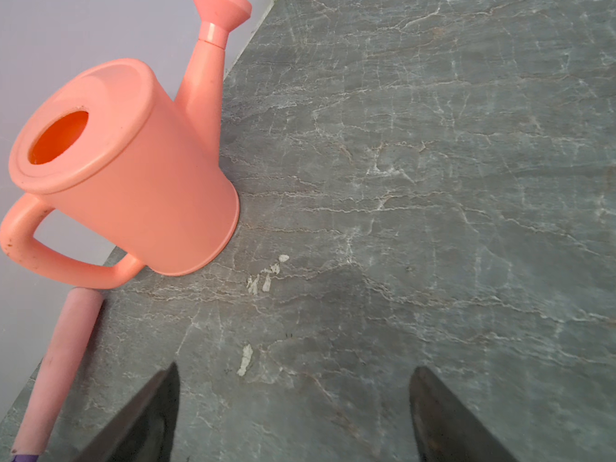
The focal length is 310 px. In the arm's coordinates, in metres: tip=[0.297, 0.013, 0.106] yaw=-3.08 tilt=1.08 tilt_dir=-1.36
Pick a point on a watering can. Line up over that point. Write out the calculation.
Watering can: at (126, 170)
Spot straight below the gripper: (329, 412)
Gap right in the image ≈ -0.086 m
Gap up in the image ≈ 0.101 m
Image right, in the arm's axes = (cos(yaw), sin(yaw)) = (cos(-3.08), sin(-3.08)) = (-0.998, -0.062)
Image up, in the arm's axes = (-sin(yaw), cos(yaw)) = (0.062, -0.998)
Move = gap right × image right + gap up × image up = -0.086 × (-0.998, -0.062) + 0.101 × (0.062, -0.998) = (0.092, -0.095) m
Target = tip + move = (0.297, 0.013) + (0.092, -0.095) = (0.389, -0.082) m
Length of the move = √(0.092² + (-0.095)²) = 0.132 m
Lined up before the move (within 0.02 m)? 0.132 ≥ 0.02, so no
